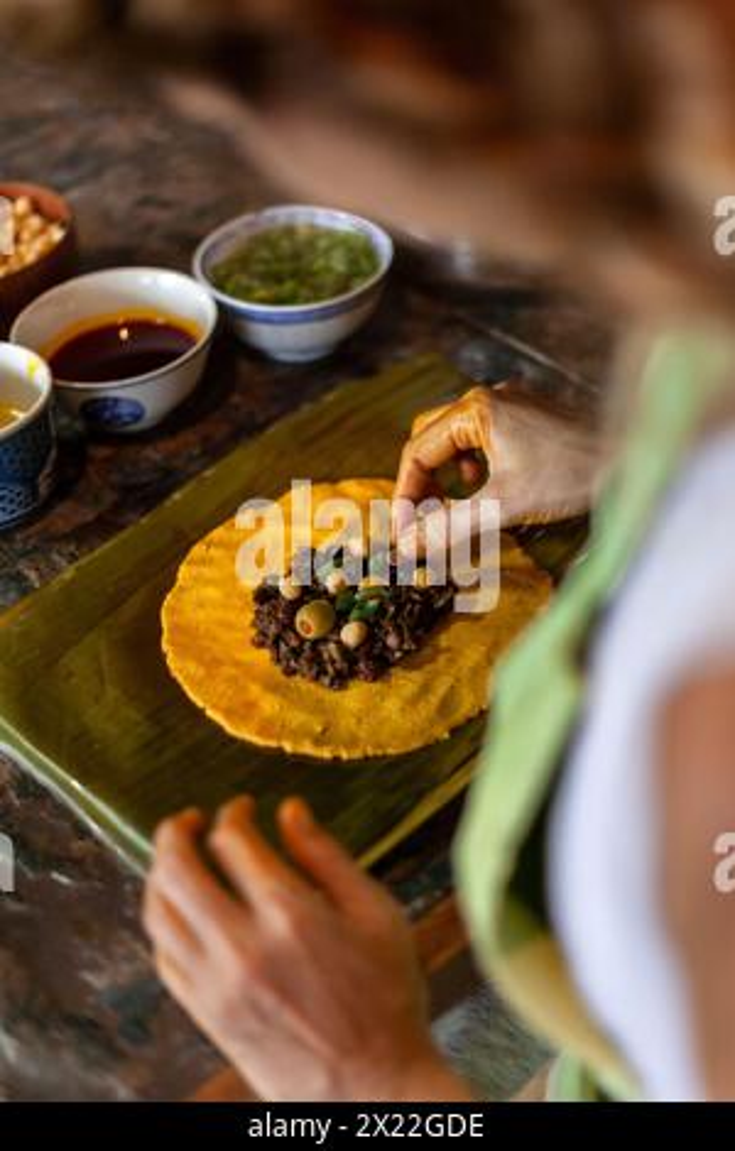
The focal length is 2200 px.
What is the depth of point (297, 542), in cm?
112.1
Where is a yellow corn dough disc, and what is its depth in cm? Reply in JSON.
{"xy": [314, 706], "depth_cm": 103.7}
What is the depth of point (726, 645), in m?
0.712
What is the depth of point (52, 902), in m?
0.998
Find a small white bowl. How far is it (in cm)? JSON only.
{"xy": [113, 302], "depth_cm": 123.6}
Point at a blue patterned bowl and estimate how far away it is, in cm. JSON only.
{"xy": [300, 317], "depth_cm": 121.3}
